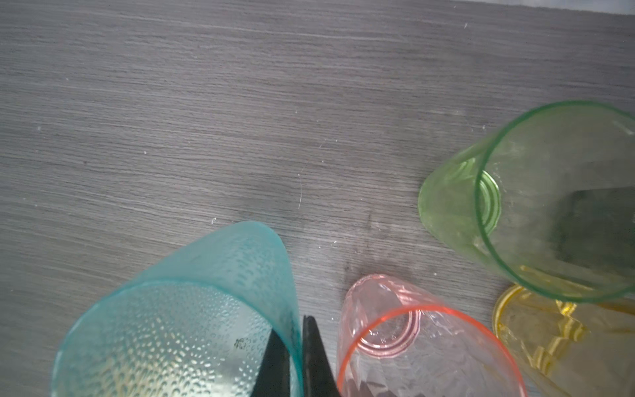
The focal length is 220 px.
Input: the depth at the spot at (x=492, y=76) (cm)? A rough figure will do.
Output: It's about 19 centimetres away.
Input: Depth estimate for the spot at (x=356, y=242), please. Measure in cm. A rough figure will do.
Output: I'd say 19 centimetres.
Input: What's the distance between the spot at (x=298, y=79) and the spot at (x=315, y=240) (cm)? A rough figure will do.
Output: 14 centimetres
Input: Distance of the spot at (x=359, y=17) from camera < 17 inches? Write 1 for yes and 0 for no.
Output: 1
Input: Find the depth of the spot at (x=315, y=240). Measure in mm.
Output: The depth is 195 millimetres.
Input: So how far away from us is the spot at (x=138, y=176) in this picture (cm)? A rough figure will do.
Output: The camera is 21 centimetres from the spot at (x=138, y=176).
